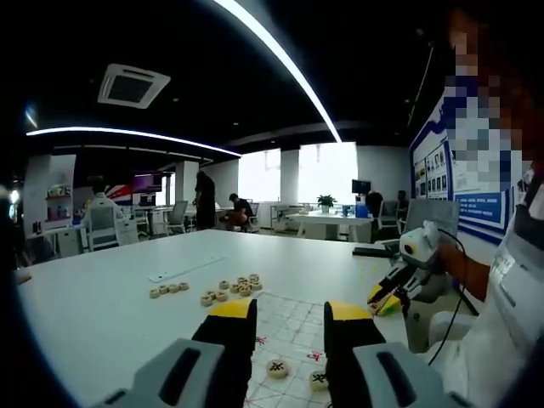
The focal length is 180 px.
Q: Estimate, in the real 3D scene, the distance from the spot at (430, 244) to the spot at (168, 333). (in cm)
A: approx 49.1 cm
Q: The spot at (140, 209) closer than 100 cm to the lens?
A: No
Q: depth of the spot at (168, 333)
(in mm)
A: I'd estimate 206 mm.
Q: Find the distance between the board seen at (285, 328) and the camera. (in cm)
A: The board seen at (285, 328) sits about 26.3 cm away.
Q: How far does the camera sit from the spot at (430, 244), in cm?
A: Around 25.5 cm.
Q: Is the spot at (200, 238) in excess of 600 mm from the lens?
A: Yes
